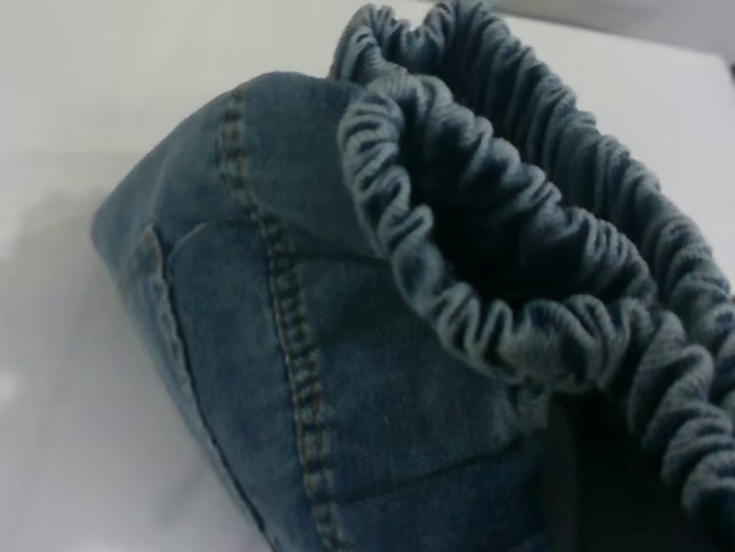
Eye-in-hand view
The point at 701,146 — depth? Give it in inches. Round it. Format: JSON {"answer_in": 29}
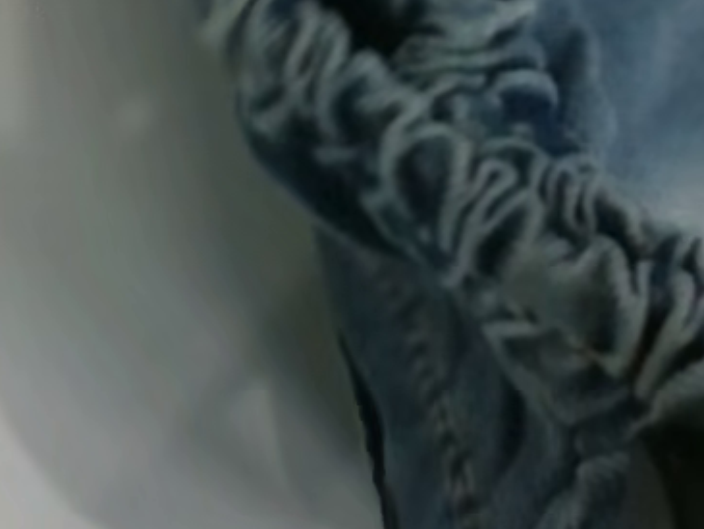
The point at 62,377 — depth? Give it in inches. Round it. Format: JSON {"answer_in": 9}
